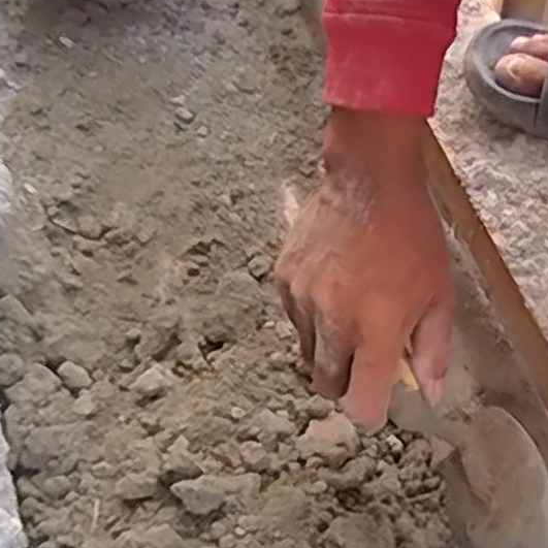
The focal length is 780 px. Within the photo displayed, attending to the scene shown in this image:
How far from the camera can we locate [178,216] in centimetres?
69.7

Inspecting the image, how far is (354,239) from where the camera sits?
0.418 m

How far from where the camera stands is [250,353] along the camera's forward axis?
1.978 ft

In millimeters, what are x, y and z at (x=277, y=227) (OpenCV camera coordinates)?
(5, -41, 699)

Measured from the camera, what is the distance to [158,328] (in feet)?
2.010

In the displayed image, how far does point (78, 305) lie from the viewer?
0.634 meters

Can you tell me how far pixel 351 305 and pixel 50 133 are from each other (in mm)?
422

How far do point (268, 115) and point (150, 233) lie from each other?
0.182 meters

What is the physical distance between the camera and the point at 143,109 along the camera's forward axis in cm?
76.1

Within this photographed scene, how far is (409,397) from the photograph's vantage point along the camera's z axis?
0.413 meters

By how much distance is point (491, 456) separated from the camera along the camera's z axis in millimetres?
392

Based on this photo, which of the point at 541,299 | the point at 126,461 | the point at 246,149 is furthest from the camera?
the point at 246,149

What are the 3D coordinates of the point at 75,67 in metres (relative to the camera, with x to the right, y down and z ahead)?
(-0.182, -0.194, 0.782)

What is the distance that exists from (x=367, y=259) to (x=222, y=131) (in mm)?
377

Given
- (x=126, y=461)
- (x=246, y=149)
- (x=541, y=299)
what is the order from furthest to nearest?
(x=246, y=149), (x=126, y=461), (x=541, y=299)

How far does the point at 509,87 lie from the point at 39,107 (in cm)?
42.7

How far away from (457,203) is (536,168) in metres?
0.058

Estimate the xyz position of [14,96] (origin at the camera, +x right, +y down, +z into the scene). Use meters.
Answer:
(-0.224, -0.157, 0.741)

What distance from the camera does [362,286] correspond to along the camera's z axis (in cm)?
40.6

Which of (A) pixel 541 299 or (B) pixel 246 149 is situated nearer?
(A) pixel 541 299

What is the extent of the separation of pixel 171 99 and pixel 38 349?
0.299 metres

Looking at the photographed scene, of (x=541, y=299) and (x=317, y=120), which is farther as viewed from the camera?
(x=317, y=120)
